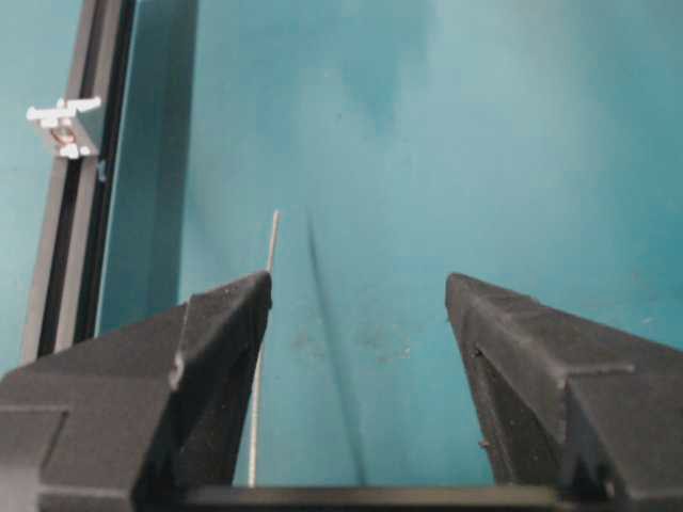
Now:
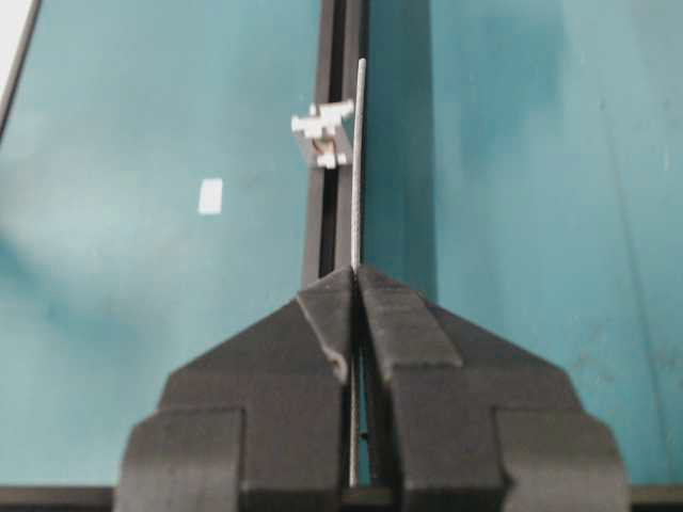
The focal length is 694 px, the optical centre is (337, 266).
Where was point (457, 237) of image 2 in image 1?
[201, 230]
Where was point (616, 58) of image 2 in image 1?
[354, 77]
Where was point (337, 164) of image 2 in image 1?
[80, 156]
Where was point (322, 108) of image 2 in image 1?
[70, 102]
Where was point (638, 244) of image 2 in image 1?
[356, 240]
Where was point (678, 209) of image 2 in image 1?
[391, 210]
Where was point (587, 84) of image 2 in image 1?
[328, 99]
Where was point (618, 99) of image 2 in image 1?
[352, 114]
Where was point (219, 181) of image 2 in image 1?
out of view
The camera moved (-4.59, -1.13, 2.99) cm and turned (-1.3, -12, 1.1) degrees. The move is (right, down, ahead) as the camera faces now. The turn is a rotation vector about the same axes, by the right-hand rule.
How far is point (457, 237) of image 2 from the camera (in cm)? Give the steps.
In image 1: (201, 230)
Lens distortion: small
Without the rotation = (201, 230) rotated by (1.3, 12, -1.1) degrees = (347, 216)
Disparity in x = 347 - 457 = -110 px
Pixels from centre = 347 - 337 = 10 px
Depth = (focal length · move right - pixels from centre · move ahead) / disparity = (694 · (-4.59) - 10 · 2.99) / (-110) = (-3185.46 - 29.9) / (-110) = -3215.36 / (-110) = 29.2 cm
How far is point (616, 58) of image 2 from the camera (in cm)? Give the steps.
In image 1: (354, 77)
Lens distortion: small
Without the rotation = (354, 77) rotated by (1.3, 12, -1.1) degrees = (499, 53)
Disparity in x = 499 - 616 = -117 px
Pixels from centre = 499 - 337 = 162 px
Depth = (focal length · move right - pixels from centre · move ahead) / disparity = (694 · (-4.59) - 162 · 2.99) / (-117) = (-3185.46 - 484.38) / (-117) = -3669.84 / (-117) = 31.4 cm
